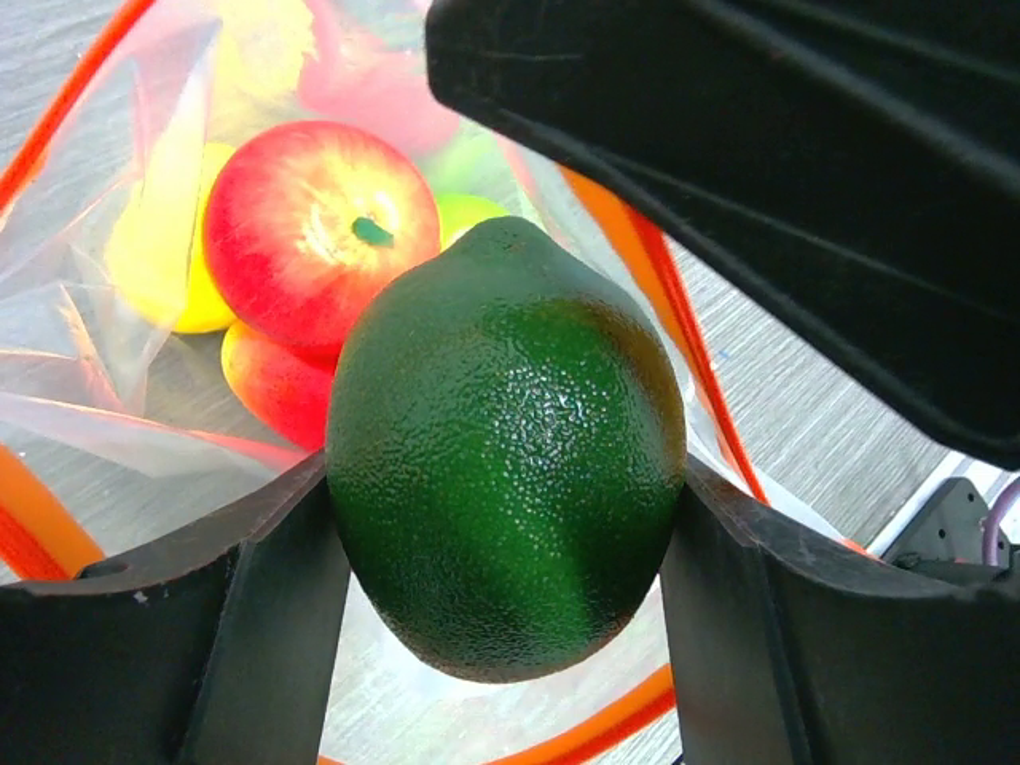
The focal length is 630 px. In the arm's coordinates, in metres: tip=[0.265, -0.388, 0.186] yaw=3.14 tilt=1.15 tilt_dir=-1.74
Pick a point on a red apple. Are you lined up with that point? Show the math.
Red apple: at (319, 231)
Spot straight below the gripper: (501, 456)
Offset right in the image ≈ -0.044 m
Offset up in the image ≈ 0.078 m
Image right, in the arm's axes = (cos(yaw), sin(yaw)) = (cos(3.14), sin(3.14)) = (-1.000, 0.002)
Image up, in the arm's axes = (-sin(yaw), cos(yaw)) = (-0.002, -1.000)
Move = offset right * image right + offset up * image up = -0.044 * (-1.000, 0.002) + 0.078 * (-0.002, -1.000) = (0.044, -0.078) m
Goal = tip + move = (0.265, -0.388) + (0.044, -0.078) = (0.309, -0.466) m
Length of the move = sqrt(0.044^2 + (-0.078)^2) = 0.090 m
Lined up (within 0.02 m)? 0.090 >= 0.02, so no
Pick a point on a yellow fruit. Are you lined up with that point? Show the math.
Yellow fruit: at (160, 255)
Spot straight below the gripper: (501, 456)
Offset right in the image ≈ -0.104 m
Offset up in the image ≈ 0.096 m
Image right, in the arm's axes = (cos(yaw), sin(yaw)) = (cos(3.14), sin(3.14)) = (-1.000, 0.002)
Image up, in the arm's axes = (-sin(yaw), cos(yaw)) = (-0.002, -1.000)
Move = offset right * image right + offset up * image up = -0.104 * (-1.000, 0.002) + 0.096 * (-0.002, -1.000) = (0.104, -0.096) m
Goal = tip + move = (0.265, -0.388) + (0.104, -0.096) = (0.369, -0.484) m
Length of the move = sqrt(0.104^2 + (-0.096)^2) = 0.142 m
Lined up (within 0.02 m)? 0.142 >= 0.02, so no
